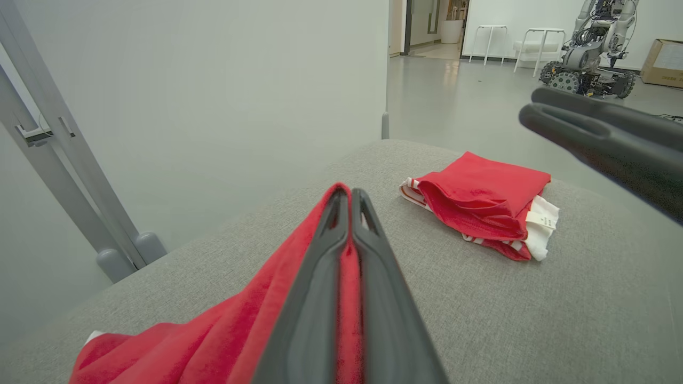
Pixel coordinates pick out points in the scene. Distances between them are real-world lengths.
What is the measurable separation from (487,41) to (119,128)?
4.25m

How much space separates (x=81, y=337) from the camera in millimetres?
230

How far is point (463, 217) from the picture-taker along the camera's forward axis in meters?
0.32

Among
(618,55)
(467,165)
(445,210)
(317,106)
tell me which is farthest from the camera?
(618,55)

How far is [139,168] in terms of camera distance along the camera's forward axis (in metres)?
0.51

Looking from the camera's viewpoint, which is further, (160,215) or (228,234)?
(160,215)

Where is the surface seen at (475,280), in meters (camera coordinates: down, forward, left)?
(0.101, 0.266, -0.139)

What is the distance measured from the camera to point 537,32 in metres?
3.00

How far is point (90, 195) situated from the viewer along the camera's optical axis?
1.540ft

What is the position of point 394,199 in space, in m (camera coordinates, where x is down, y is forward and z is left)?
(0.024, 0.386, -0.079)

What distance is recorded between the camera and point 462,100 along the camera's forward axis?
2413 mm

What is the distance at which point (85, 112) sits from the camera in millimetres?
422

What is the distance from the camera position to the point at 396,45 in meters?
3.93

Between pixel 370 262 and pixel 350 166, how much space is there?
1.398 feet

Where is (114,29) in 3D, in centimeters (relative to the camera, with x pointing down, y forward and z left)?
(-25.8, 41.7, 37.9)

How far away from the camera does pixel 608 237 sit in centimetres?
31.6

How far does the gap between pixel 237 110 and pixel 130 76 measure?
0.21m

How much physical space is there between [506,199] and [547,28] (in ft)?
12.74

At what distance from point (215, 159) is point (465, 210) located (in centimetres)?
55.3

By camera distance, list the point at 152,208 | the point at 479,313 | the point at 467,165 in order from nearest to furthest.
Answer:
the point at 479,313
the point at 467,165
the point at 152,208

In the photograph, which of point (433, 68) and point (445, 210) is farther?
point (433, 68)

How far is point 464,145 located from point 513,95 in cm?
131.1

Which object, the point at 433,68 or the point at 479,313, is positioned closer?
the point at 479,313
